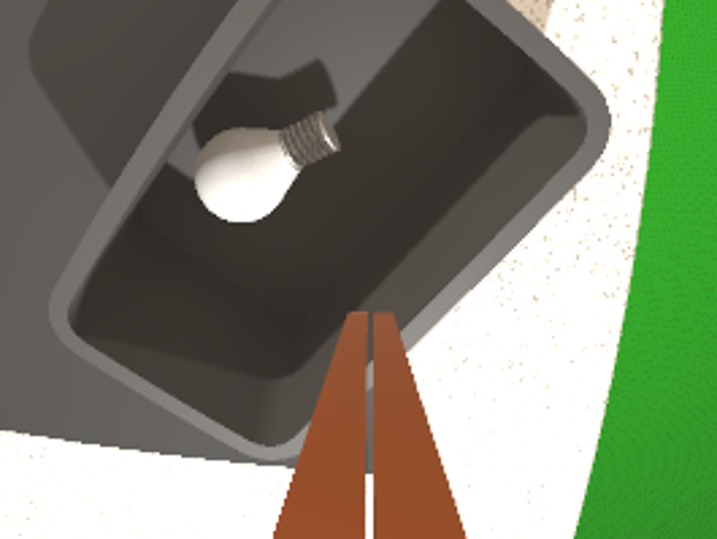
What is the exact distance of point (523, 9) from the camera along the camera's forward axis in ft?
0.79

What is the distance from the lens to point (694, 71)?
3.240 feet

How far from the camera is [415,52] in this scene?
0.816 feet

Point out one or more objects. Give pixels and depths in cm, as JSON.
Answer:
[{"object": "bulb", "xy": [258, 166], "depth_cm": 23.9}, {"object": "bin", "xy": [355, 215], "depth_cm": 28.3}]

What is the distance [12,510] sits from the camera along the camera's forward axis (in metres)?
0.40

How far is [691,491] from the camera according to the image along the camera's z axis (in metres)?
1.48

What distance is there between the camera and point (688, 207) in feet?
3.63
